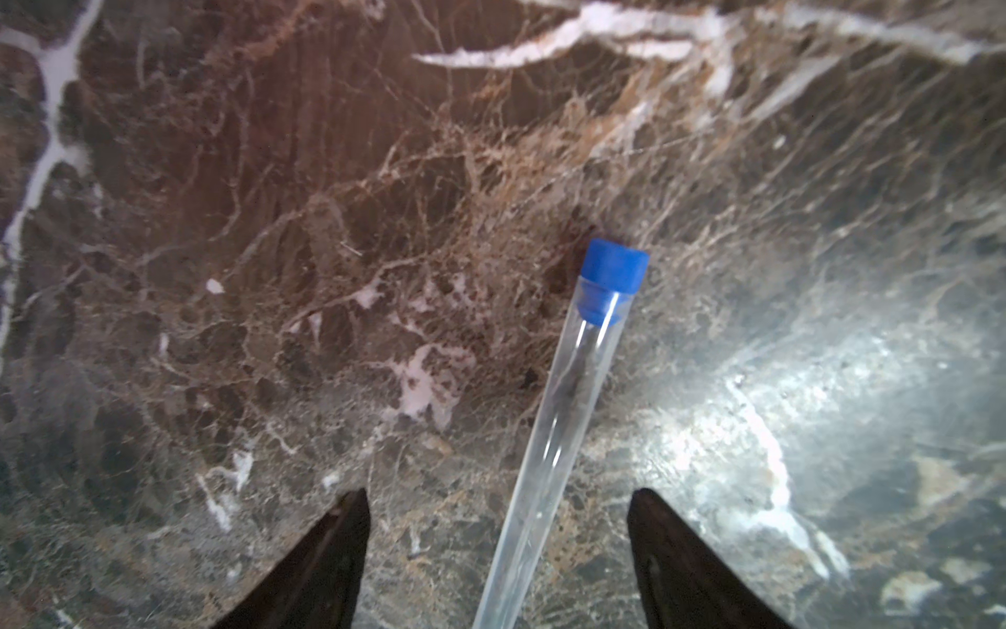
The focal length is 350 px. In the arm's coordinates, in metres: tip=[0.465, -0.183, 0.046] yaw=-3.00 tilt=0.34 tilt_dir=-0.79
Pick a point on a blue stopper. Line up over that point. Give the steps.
Blue stopper: at (613, 269)
Where the gripper would land: (511, 446)
Offset right in the picture ≈ 0.029 m
Offset up in the picture ≈ 0.059 m
Picture right, in the arm's axes = (cos(yaw), sin(yaw)) = (cos(-3.00), sin(-3.00)) = (-0.990, -0.141)
Picture up, in the arm's axes = (-sin(yaw), cos(yaw)) = (0.141, -0.990)
Move = offset right × picture right + offset up × picture up = 0.029 × (-0.990, -0.141) + 0.059 × (0.141, -0.990) = (-0.020, -0.062) m
Goal = tip + move = (0.465, -0.183) + (-0.020, -0.062) = (0.445, -0.245) m
Distance to move = √((-0.020)² + (-0.062)²) = 0.065 m
Lined up to begin with (within 0.02 m)? 0.065 ≥ 0.02, so no
